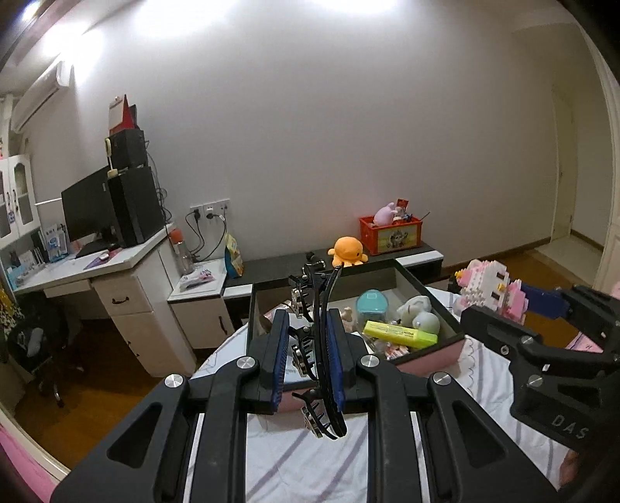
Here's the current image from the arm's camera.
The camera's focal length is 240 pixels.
Which object, the open box located at (x=434, y=300) or the point at (x=248, y=299), has more distance to the camera?
A. the point at (x=248, y=299)
B. the open box located at (x=434, y=300)
Answer: A
how much deeper in the frame is the point at (x=397, y=255) than the point at (x=407, y=275)
A. 1664 mm
B. 812 mm
C. 3408 mm
D. 396 mm
Answer: B
Estimate depth: the teal round case located at (x=371, y=305).
A. 352 mm
B. 98 mm
C. 667 mm
D. 186 mm
Answer: A
How far does the yellow highlighter located at (x=398, y=334) lie from the point of view of this shot?
A. 398 mm
B. 279 mm
Answer: B
What is the distance between the camera and the point at (x=136, y=267)?
A. 1482 mm
B. 819 mm
C. 4844 mm
D. 2679 mm
Answer: B
Which one's nearer, the point at (x=294, y=164) or the point at (x=483, y=279)?
A. the point at (x=483, y=279)
B. the point at (x=294, y=164)
Answer: A
Say whether the point at (x=417, y=373) is located less than 600 mm from the camera that shot this.
A. No
B. Yes
Answer: B
